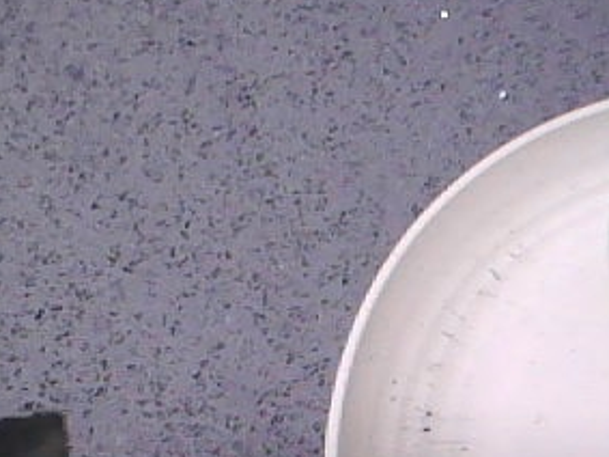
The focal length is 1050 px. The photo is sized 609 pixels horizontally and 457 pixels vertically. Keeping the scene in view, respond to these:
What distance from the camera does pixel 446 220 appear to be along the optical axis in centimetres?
27.6

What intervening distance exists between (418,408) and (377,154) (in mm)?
86

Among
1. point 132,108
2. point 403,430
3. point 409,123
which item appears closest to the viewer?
point 403,430

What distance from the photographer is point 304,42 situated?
34.7 centimetres

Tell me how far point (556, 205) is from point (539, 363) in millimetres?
44

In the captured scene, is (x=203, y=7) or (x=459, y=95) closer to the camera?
(x=459, y=95)

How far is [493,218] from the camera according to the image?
284 mm

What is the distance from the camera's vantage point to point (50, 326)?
31.3 centimetres

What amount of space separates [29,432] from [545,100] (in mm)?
241

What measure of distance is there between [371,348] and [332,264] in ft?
0.151

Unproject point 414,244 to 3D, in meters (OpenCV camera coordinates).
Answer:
(0.028, 0.004, 0.272)

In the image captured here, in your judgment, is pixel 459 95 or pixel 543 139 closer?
pixel 543 139

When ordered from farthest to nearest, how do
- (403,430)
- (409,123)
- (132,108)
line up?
(132,108)
(409,123)
(403,430)

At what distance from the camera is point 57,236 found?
1.080ft

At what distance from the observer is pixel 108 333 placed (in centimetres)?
30.8

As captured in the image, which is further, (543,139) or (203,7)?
(203,7)

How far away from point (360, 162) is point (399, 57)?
4.1 centimetres

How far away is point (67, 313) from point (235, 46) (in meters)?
0.104

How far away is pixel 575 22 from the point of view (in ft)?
1.080

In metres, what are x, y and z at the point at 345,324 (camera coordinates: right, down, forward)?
(0.012, 0.027, 0.295)

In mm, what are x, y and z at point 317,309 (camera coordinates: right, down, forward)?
(4, 23, 299)

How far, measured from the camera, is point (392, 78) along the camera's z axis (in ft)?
1.092

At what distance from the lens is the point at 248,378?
0.961 feet
